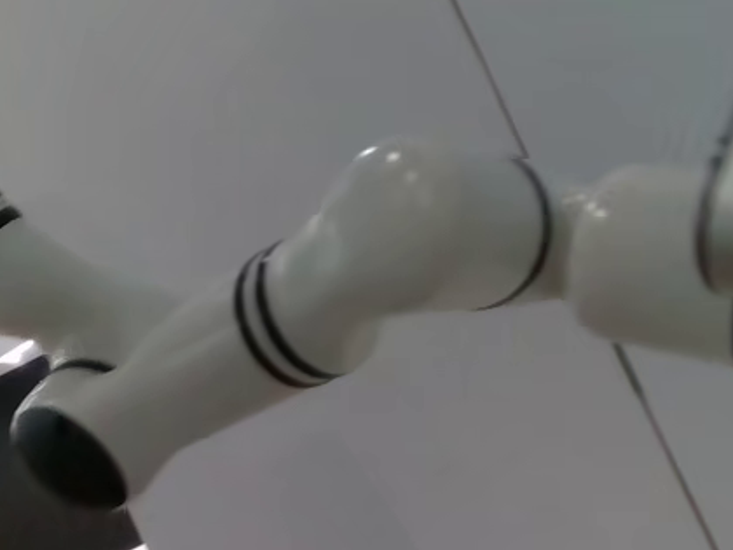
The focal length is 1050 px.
[request] If I drew a straight line from the surface at (13, 35) to the surface at (573, 428), how long would it be in centimetres? Answer in a sentence.
[reply] The surface at (573, 428) lies at a distance from the surface at (13, 35) of about 54.7 cm.
[request] Which of the surface at (89, 145) and the surface at (49, 329) is the camera farther from? Answer in a sentence.
[reply] For the surface at (89, 145) versus the surface at (49, 329), the deeper object is the surface at (89, 145).
[request] Give the depth of the surface at (13, 35) relative to the camera. Answer in centimetres. Answer in a sentence.
[reply] The camera sees the surface at (13, 35) at a depth of 86.1 cm.
[request] Estimate depth: the surface at (428, 400). Answer in centimetres. Answer in a sentence.
[reply] The depth of the surface at (428, 400) is 83.3 cm.
[request] Find out if the surface at (573, 428) is farther than 50 cm from the camera
[reply] Yes.
[request] Does the surface at (416, 123) lie beyond 130 cm of the camera?
[reply] No.
[request] What's the camera depth reading for the surface at (255, 236) in centimetres? Answer in a sentence.
[reply] The picture puts the surface at (255, 236) at a depth of 84.0 cm.
